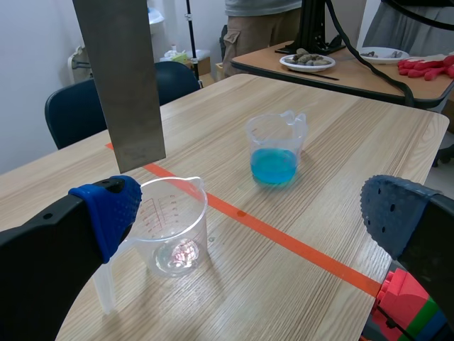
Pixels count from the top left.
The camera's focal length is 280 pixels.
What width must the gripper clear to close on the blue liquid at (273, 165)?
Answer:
7 centimeters
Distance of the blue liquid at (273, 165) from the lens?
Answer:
43 centimeters
